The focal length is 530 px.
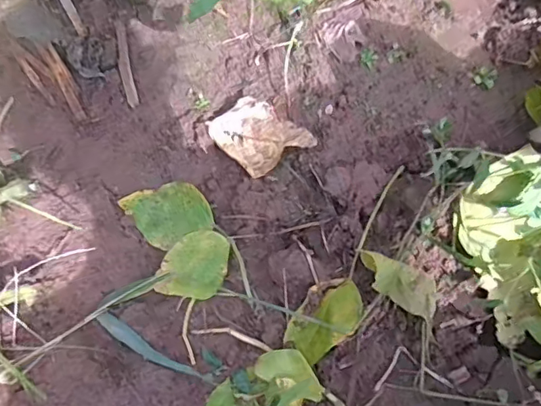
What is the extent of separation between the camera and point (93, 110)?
0.56 m

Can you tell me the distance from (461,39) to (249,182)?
0.31 metres

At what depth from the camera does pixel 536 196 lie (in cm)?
46.0

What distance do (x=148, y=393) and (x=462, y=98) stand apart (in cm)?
42.8

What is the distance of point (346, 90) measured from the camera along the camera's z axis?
559 millimetres

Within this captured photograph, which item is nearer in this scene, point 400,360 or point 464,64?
point 400,360

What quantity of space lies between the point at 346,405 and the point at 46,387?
0.24m

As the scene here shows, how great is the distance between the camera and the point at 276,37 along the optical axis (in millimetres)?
596

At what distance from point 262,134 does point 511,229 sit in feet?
0.82

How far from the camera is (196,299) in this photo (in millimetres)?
475

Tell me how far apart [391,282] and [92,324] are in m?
0.25

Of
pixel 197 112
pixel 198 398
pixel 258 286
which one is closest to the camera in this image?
pixel 198 398

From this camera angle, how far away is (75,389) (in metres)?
0.42

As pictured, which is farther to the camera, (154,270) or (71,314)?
(154,270)

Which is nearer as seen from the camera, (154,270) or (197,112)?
(154,270)

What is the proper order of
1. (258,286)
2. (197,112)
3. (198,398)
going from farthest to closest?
(197,112)
(258,286)
(198,398)

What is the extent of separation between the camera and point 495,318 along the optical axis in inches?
18.45

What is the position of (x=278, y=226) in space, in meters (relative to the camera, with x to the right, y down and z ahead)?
(0.008, 0.023, 0.495)

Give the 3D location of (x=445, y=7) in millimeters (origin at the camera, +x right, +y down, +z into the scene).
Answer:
(204, -228, 615)

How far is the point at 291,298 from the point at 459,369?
0.525 feet

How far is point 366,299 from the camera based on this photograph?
495 mm

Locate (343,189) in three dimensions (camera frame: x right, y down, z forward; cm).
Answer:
(7.1, -1.3, 50.8)

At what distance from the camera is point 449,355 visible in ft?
1.52
